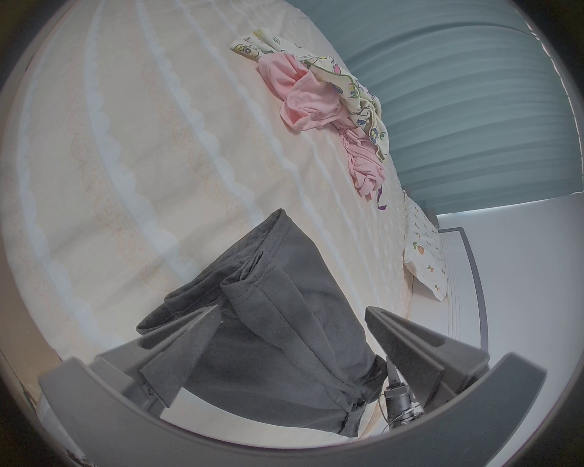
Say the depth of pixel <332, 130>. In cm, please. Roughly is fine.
30

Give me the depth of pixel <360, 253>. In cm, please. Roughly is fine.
31

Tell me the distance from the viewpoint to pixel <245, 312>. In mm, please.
110

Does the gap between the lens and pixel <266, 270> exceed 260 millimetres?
No.

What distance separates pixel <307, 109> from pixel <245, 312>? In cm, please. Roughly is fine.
27

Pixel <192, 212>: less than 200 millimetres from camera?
Yes.

